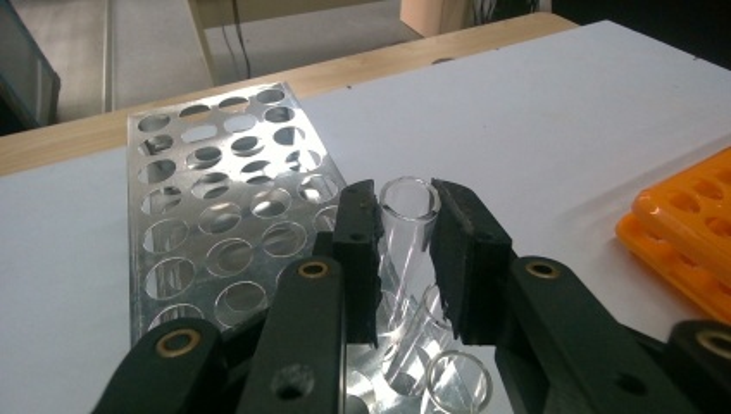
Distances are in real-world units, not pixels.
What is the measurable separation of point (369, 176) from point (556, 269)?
230mm

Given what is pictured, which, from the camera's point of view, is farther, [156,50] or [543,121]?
[156,50]

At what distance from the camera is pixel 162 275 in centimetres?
15.1

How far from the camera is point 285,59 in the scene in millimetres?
1859

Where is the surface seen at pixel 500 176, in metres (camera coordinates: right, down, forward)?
(0.108, -0.024, 0.299)

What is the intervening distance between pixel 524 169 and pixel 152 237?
0.268 m

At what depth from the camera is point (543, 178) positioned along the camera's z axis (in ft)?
0.976

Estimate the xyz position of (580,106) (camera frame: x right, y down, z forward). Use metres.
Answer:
(0.213, -0.100, 0.369)

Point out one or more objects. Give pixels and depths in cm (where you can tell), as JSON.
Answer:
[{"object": "clear glass tube", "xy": [402, 226]}, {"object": "metal rack", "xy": [199, 233], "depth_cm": 16.5}]

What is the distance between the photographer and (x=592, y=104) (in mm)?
371

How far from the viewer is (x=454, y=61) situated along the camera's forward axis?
431 millimetres

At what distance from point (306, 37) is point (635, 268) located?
211.6 centimetres

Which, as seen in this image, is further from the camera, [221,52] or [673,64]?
[221,52]

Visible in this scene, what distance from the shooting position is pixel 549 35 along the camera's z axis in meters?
0.480

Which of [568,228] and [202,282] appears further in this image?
[568,228]

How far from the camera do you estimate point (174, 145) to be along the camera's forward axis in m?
0.207

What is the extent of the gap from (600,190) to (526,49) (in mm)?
246

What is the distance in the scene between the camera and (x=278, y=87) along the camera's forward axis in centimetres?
25.2
